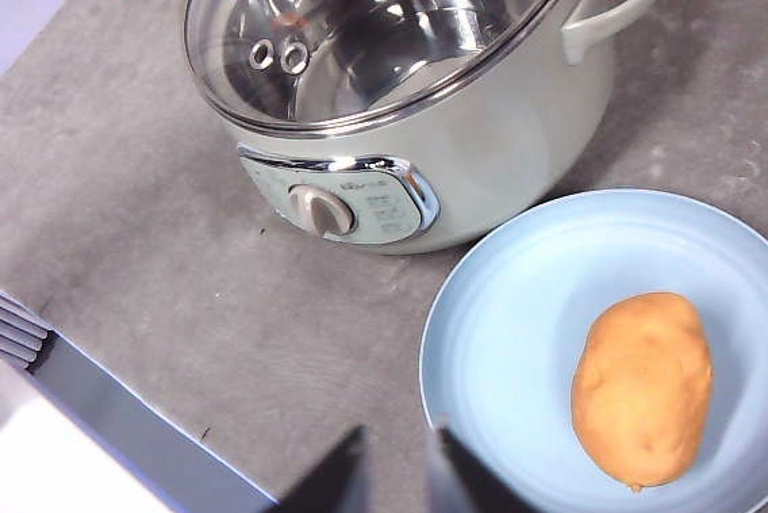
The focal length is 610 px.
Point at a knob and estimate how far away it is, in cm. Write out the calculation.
Location: (322, 213)
Opposite edges: (288, 196), (352, 228)
Span in the image = sqrt((352 - 288)**2 + (228 - 196)**2) = 72 px
Real span ~ 4.0 cm
Distance = focal length * real span / span in the image = 610 * 4.0 / 72 = 33.9 cm
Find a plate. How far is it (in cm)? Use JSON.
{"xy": [514, 311], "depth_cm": 36.9}
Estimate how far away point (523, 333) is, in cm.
36.2
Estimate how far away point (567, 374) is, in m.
0.344
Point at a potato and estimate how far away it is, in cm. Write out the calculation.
Location: (642, 378)
Opposite edges: (642, 295), (642, 487)
Span in the image = 487 - 295 = 192 px
Real span ~ 9.0 cm
Distance = focal length * real span / span in the image = 610 * 9.0 / 192 = 28.6 cm
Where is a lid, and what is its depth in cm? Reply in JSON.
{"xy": [279, 64], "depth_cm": 39.8}
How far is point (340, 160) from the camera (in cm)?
31.1
